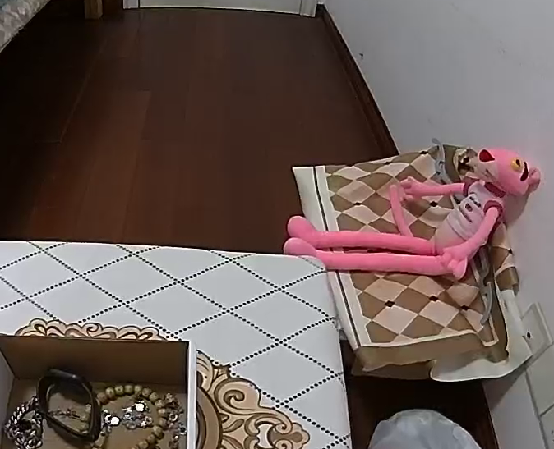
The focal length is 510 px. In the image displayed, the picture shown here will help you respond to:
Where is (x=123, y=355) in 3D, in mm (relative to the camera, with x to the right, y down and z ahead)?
(-128, 106, 398)

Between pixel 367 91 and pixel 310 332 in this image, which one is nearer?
pixel 310 332

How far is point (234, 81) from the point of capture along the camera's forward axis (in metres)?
1.810

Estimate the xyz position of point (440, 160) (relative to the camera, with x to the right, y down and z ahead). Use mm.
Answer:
(348, -146, 1048)

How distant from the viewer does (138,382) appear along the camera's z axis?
0.424 m

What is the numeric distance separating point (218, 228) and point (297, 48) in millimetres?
1195

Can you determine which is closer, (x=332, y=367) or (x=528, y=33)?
(x=332, y=367)

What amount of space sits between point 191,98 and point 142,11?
946 mm

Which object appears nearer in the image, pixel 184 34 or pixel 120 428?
pixel 120 428

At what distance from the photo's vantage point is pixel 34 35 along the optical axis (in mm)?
2012

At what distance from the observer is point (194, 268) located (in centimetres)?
54.1

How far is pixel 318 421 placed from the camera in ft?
1.412

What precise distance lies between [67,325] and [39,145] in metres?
1.119

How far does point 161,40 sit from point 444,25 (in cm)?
128.0

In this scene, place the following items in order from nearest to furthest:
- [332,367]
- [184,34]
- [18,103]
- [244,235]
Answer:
[332,367] → [244,235] → [18,103] → [184,34]

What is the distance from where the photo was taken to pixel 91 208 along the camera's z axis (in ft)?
4.051

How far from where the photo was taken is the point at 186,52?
1.953 m

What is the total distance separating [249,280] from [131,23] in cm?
200.7

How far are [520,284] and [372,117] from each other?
968 mm

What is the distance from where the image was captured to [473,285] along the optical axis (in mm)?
898

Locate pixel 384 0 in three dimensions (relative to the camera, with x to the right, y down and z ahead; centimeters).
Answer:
(36.2, -76.4, 156.3)

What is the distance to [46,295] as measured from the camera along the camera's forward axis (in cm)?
48.8

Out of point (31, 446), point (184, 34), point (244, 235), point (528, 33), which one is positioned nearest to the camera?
point (31, 446)
